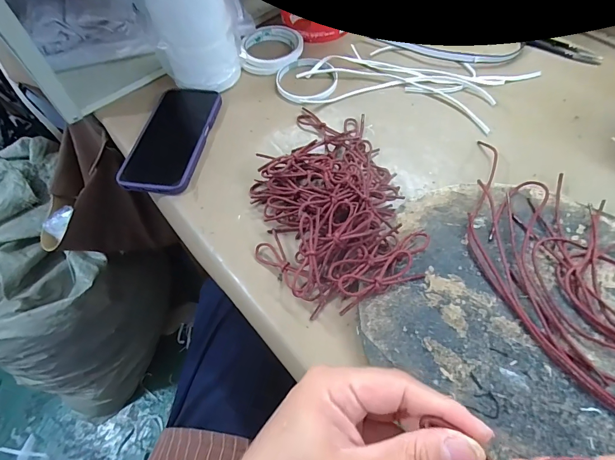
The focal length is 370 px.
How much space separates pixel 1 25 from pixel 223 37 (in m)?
0.219

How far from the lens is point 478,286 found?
319mm

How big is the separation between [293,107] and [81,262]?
0.527 meters

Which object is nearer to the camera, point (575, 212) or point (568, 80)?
point (575, 212)

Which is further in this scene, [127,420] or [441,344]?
[127,420]

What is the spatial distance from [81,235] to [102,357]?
1.105ft

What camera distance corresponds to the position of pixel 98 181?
53.5 cm

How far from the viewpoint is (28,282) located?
0.660 meters

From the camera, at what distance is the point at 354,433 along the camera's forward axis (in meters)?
0.164

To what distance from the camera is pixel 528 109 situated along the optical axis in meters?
0.437

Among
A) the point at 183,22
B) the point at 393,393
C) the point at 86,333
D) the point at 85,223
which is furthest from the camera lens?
the point at 86,333

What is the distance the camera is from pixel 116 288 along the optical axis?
2.398ft

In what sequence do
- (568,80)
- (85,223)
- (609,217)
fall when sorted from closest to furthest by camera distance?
(609,217)
(568,80)
(85,223)

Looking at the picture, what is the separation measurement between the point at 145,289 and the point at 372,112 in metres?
0.640

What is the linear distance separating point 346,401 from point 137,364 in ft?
2.961

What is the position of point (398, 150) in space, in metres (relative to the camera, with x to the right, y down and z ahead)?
(0.105, -0.092, 0.421)

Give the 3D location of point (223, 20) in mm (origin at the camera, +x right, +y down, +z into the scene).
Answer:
(-98, -243, 426)

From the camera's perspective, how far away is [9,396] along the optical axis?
936 mm

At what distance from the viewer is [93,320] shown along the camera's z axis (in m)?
0.715

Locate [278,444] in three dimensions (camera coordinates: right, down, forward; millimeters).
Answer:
(-13, 92, 156)

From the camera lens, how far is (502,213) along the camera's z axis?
351 mm

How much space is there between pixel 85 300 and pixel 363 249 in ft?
1.950

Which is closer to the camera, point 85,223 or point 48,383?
point 85,223
